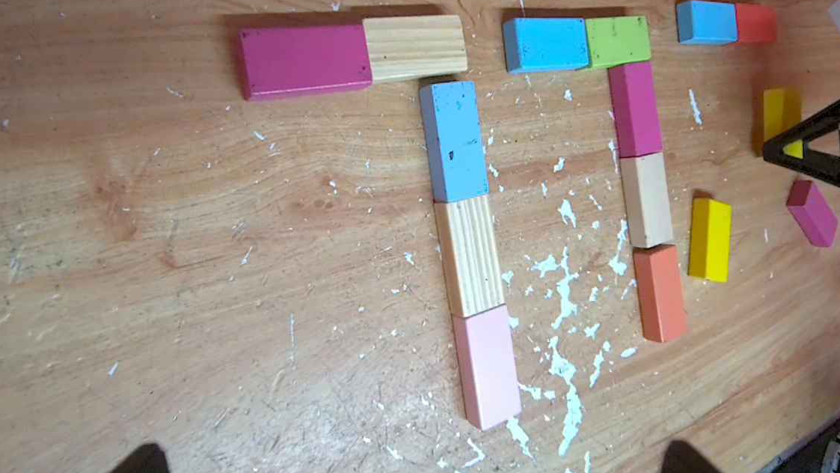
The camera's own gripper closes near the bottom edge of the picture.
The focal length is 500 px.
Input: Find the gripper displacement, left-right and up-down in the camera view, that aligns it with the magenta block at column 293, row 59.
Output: Left: 5.5 centimeters and up: 3.1 centimeters.
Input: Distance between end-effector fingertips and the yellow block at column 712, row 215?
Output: About 36.9 centimeters.
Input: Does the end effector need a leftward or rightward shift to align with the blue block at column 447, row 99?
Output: Right.
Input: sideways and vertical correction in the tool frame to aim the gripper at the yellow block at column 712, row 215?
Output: Right: 22.9 centimeters and down: 10.5 centimeters.
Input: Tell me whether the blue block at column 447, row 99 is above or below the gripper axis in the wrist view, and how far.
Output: Up: 0.3 centimeters.
